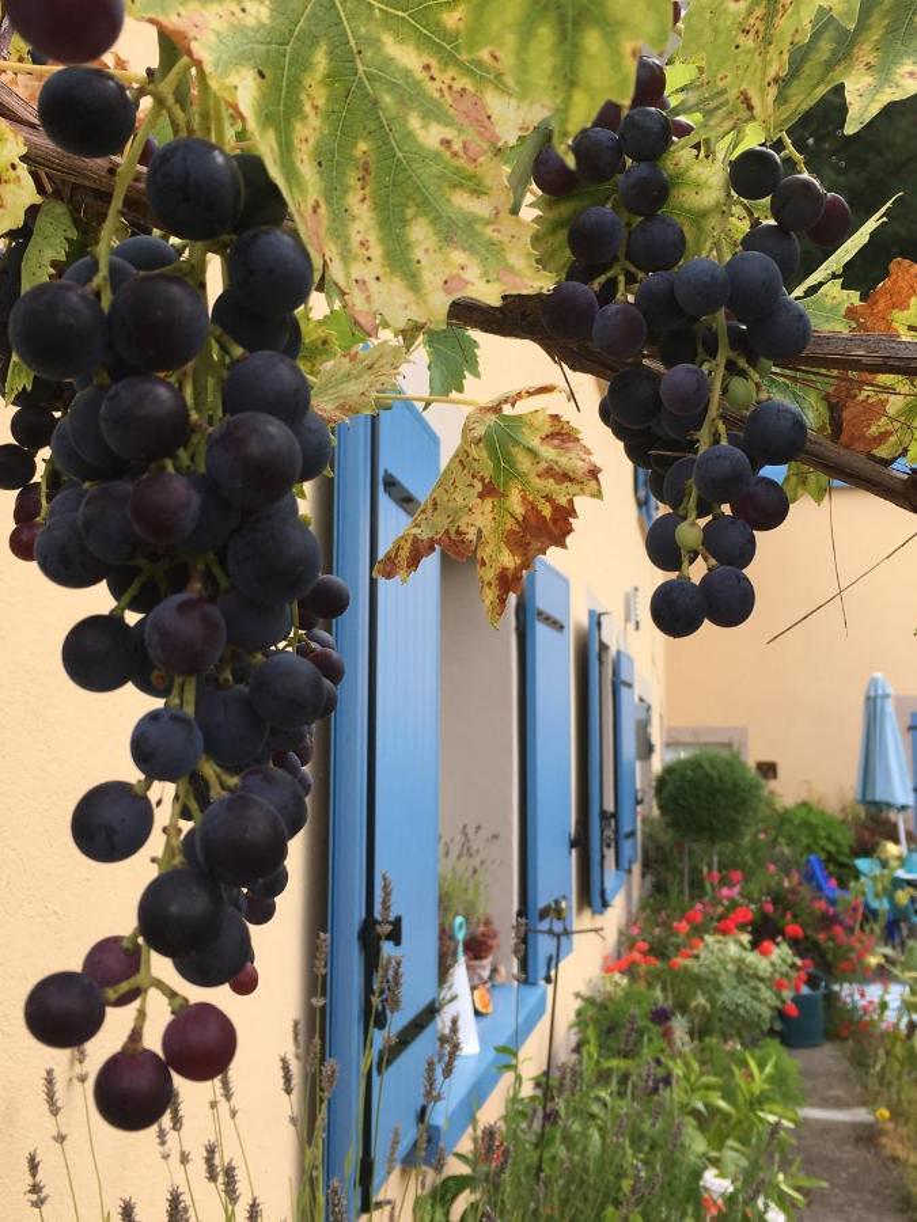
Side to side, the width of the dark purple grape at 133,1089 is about 0.016 meters.
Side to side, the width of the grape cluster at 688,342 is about 0.072 meters.
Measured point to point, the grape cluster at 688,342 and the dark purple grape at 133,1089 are 0.260 meters apart.
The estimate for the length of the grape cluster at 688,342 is 0.161 meters.
